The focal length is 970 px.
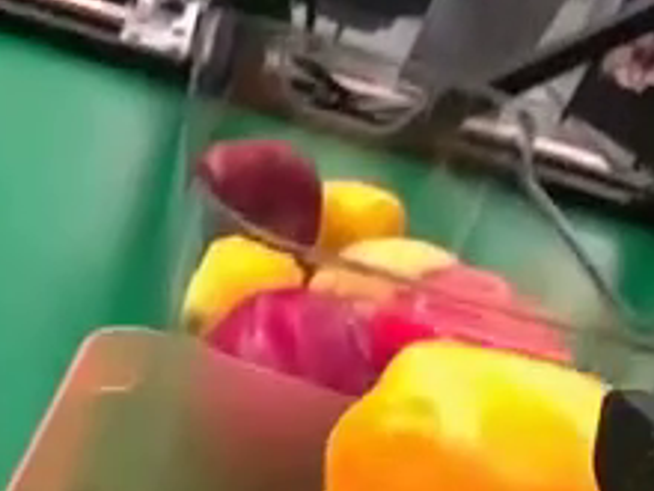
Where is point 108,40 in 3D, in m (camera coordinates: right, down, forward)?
(-0.160, -0.150, 0.692)

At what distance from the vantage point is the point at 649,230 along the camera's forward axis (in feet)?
2.516

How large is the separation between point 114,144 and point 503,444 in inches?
16.02

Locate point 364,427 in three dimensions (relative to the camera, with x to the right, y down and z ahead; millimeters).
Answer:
(8, 40, 214)

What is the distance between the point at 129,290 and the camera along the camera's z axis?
424mm

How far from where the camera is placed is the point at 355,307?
0.345 meters

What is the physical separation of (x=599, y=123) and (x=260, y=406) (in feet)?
15.160

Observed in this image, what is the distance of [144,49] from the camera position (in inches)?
27.42

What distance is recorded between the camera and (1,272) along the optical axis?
39.9 centimetres

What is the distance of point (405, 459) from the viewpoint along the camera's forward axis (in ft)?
0.678

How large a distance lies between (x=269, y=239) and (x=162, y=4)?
48.4 centimetres

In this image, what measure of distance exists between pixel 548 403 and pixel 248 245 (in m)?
0.190

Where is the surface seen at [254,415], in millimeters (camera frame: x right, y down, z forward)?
(-22, 49, 278)

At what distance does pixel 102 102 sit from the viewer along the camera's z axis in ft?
2.026

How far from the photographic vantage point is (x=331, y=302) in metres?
0.341

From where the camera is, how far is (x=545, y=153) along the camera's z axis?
79.9cm
